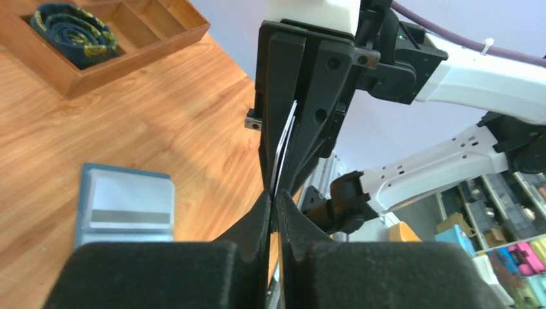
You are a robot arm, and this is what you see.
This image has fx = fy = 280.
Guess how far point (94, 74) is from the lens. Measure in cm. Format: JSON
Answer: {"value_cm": 34.5}
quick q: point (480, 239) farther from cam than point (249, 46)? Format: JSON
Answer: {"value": true}
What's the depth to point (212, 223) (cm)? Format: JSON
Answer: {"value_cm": 40.6}
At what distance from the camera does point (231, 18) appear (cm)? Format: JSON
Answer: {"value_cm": 69.5}
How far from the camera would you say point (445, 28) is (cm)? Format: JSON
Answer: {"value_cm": 57.5}
